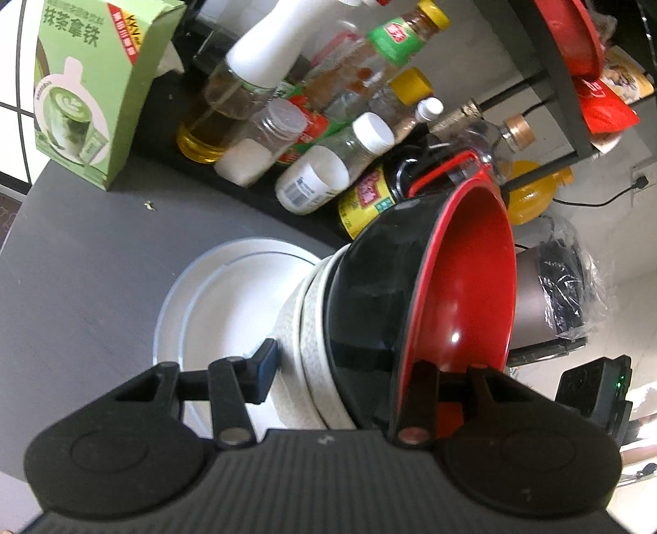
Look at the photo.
[request] Distance of the surface at [318, 204] from the lens? Answer in mm. Answer in a sentence.
[reply] The depth is 319 mm.
[request] depth from camera for the glossy bowl seen at [415, 304]
Answer in mm. Tell me briefly.
[reply] Somewhere near 83 mm.
[request] quick q: the surface at [277, 350] under 320 mm from the cam? Write 1 for yes and 0 for no.
[reply] 1
[request] I'd like to know which is nearer the camera: the surface at [109, 193] or the surface at [372, 504]. Tell me briefly.
[reply] The surface at [372, 504].
[request] I'd like the distance from the camera to the surface at [226, 90]. Answer in mm. Answer in a sentence.
[reply] The surface at [226, 90] sits about 202 mm away.
[request] Looking at this photo, is the surface at [80, 174] or the surface at [405, 81] farther from where the picture was taken? Answer in a sentence.
[reply] The surface at [405, 81] is further away.
[request] How distant is the glossy bowl seen at [415, 304] from the surface at [80, 174]? Answer in mm. Tell me briefly.
[reply] About 275 mm, straight-line.
